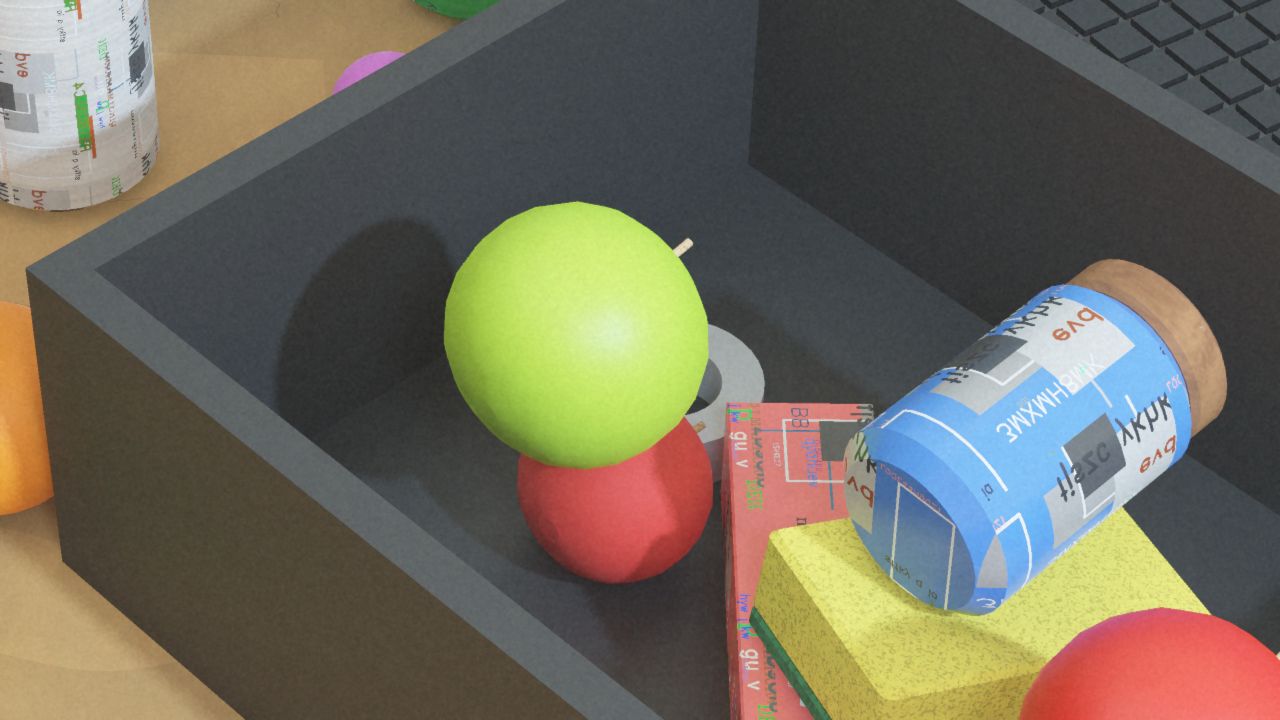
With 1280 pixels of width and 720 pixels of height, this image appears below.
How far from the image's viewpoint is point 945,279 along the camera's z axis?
1.126m

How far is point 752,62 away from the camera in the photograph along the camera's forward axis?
1.144m

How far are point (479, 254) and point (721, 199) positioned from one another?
221mm

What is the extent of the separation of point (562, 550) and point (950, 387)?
0.501 ft

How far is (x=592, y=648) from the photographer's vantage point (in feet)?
3.316

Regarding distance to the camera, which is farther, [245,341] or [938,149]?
[938,149]

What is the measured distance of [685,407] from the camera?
961 millimetres

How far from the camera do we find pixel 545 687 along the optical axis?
846 millimetres

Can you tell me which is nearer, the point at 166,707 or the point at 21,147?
the point at 166,707

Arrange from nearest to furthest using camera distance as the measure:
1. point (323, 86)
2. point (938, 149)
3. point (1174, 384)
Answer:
1. point (1174, 384)
2. point (938, 149)
3. point (323, 86)

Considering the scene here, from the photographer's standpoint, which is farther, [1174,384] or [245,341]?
[245,341]

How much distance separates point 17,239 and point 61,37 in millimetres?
82

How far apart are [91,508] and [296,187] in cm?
11.2

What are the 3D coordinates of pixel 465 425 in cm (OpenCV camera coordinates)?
(-5.5, 2.1, 107.8)

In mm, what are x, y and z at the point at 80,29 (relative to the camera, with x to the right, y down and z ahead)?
(-180, -107, 1095)

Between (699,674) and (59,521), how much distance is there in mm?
198

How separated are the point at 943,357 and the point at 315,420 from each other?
20.6 centimetres

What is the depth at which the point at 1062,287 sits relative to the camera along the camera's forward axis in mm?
936

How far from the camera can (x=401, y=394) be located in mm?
1087

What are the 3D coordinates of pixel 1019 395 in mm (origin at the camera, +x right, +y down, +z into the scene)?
(101, 9, 902)

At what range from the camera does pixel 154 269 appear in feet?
3.187

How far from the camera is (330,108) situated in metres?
1.007

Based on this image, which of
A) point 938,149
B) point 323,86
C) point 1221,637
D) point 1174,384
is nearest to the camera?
point 1221,637
